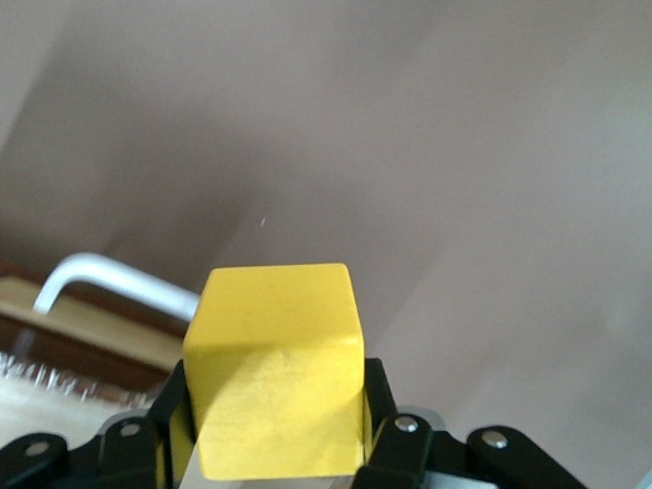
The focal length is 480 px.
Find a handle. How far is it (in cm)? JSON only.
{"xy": [115, 282], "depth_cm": 23.1}
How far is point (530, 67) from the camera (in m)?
0.399
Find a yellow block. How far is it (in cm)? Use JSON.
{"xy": [276, 369], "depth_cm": 12.7}
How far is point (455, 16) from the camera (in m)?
0.370
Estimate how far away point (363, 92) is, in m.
0.375
